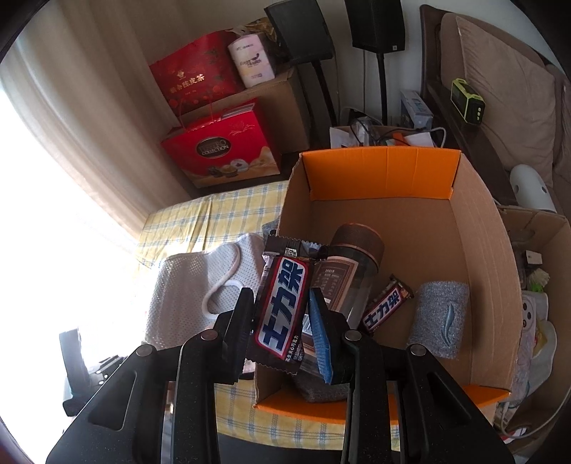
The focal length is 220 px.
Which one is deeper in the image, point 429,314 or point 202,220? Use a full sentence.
Of point 202,220 and point 429,314, the one sitting further away is point 202,220.
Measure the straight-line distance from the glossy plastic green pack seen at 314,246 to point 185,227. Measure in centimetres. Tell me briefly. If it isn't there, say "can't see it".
can't see it
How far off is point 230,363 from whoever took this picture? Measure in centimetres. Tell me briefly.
Measured from the camera, point 230,363 is 7 cm away.
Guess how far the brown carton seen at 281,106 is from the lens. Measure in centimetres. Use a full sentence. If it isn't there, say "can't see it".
From the look of it, the brown carton seen at 281,106 is 51 cm from the camera.
